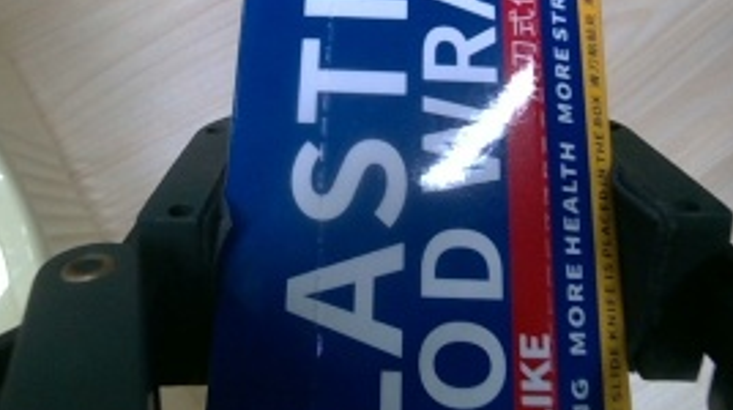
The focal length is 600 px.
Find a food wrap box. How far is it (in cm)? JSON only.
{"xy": [419, 315], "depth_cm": 7.7}
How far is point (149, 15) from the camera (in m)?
0.323
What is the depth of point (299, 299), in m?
0.078
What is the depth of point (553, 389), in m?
0.076
